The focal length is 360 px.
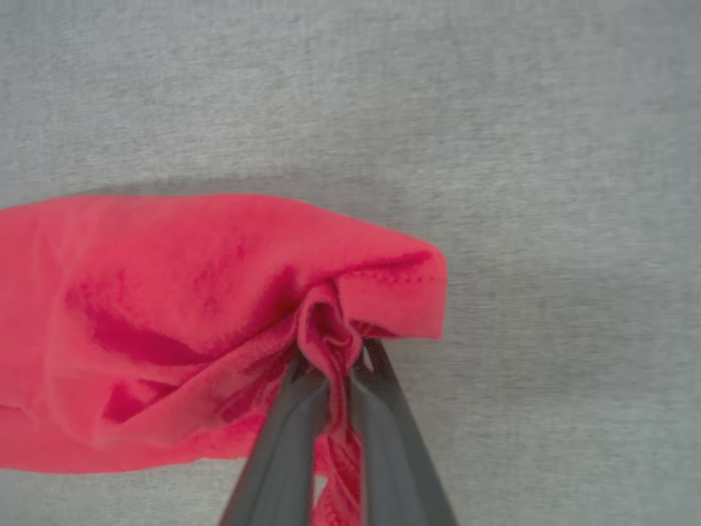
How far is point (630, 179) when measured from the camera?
0.433ft

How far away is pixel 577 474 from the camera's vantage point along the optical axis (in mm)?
131

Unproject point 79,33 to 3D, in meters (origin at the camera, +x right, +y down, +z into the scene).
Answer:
(-0.130, -0.110, 0.162)

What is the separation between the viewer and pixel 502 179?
13.7 centimetres

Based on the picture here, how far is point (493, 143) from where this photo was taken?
5.43 inches

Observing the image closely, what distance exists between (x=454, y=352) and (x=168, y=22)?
0.614 ft

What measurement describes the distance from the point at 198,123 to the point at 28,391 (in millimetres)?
139

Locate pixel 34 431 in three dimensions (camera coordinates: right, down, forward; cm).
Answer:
(-14.3, 7.6, 15.3)

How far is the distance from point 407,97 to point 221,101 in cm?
7.7

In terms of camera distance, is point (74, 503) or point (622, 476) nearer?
point (622, 476)

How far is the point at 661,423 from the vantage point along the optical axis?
0.417ft

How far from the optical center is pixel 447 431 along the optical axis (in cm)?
13.7

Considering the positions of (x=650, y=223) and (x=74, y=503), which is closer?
(x=650, y=223)

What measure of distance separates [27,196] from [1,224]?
0.020 metres

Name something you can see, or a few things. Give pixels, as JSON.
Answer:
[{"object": "shirt", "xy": [156, 328]}]

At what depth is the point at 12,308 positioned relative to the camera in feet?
0.481

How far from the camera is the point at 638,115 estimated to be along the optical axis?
0.133 m
